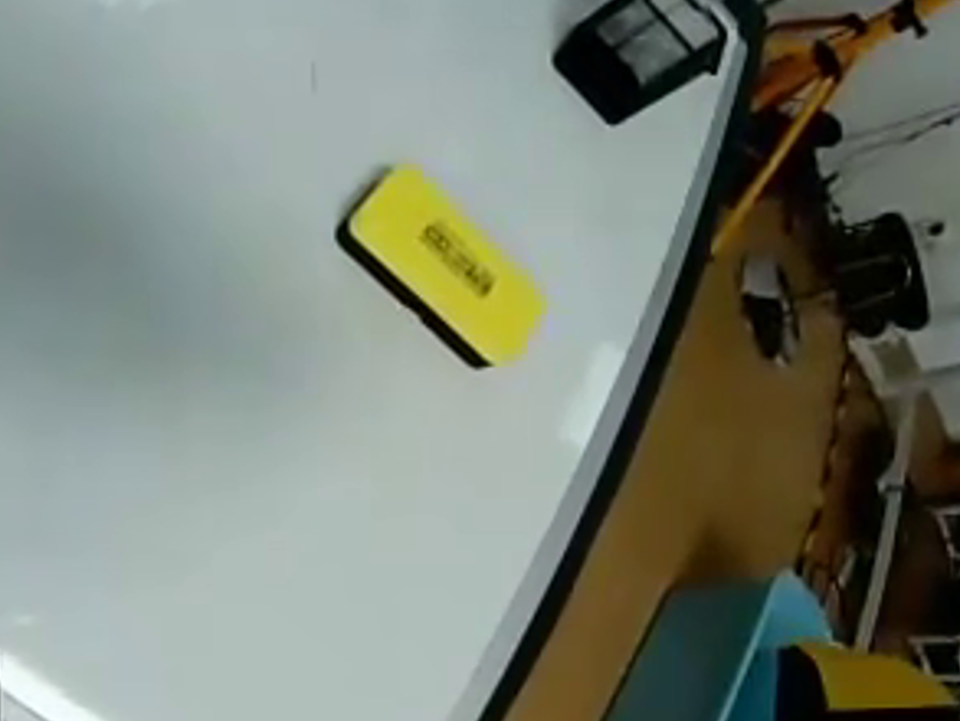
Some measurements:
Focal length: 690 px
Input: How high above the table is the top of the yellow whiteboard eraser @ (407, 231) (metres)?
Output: 0.027
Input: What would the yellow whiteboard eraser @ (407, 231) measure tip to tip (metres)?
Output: 0.110
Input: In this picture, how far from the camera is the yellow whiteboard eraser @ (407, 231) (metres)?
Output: 0.336
